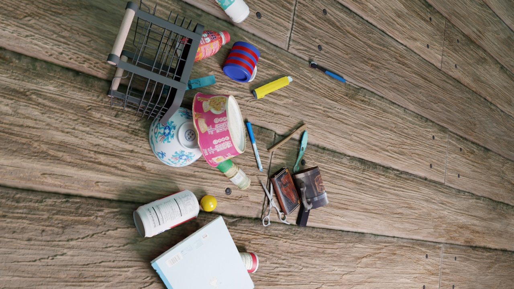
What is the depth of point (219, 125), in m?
0.817
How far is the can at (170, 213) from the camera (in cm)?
82.6
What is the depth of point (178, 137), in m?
0.817
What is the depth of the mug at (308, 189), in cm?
106.0
